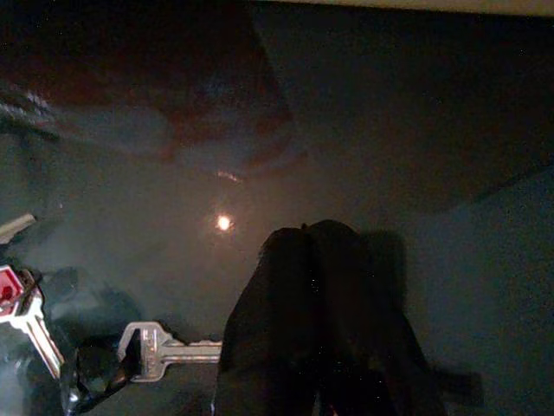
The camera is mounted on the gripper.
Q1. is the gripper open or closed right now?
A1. It looks closed, with the two black fingers together.

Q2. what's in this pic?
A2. A dark, dimly lit shiny surface with a few keys at the lower left and black gripper fingers reaching in from the bottom, plus a small bright light reflection.

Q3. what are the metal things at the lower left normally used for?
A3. Opening locks

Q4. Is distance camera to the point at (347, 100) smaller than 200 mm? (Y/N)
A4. Y.

